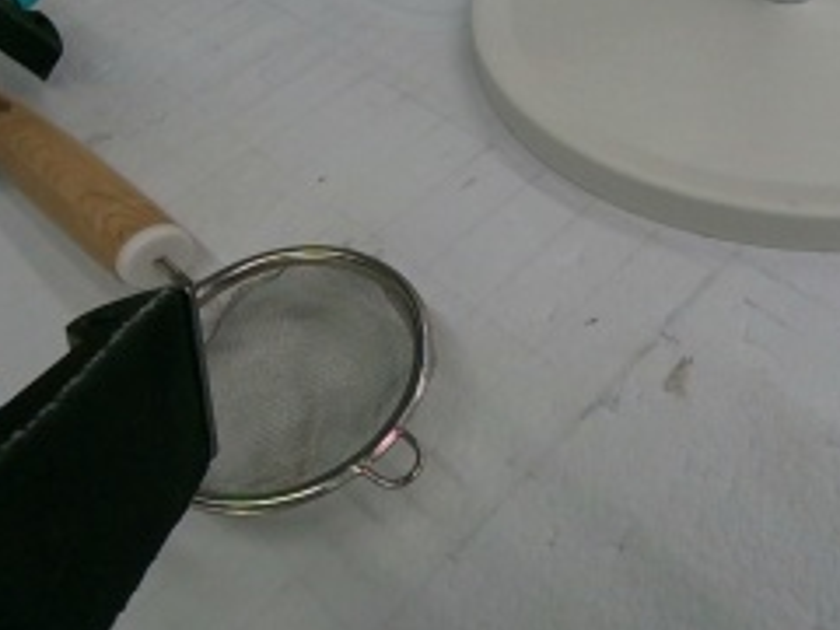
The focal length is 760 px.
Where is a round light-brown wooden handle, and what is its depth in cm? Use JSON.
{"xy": [113, 218], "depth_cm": 20.0}
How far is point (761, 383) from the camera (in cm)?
16.7
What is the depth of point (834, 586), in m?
0.139
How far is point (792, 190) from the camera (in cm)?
18.6
